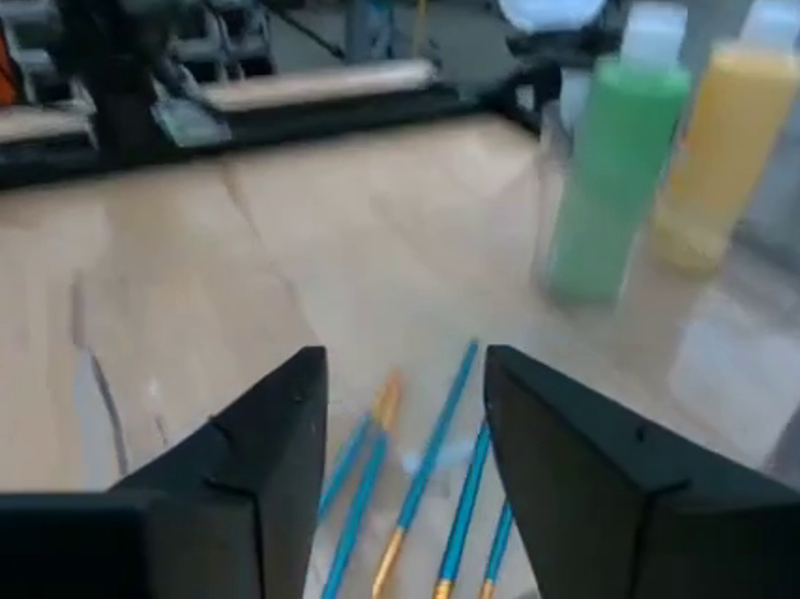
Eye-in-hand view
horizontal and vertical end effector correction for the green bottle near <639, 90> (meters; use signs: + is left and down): [-0.136, -0.032]
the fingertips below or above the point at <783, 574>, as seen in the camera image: above
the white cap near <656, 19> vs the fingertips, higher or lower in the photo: higher
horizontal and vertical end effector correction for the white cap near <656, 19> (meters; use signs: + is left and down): [-0.143, -0.065]
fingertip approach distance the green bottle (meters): 0.217
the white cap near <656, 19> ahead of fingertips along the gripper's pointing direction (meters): 0.225
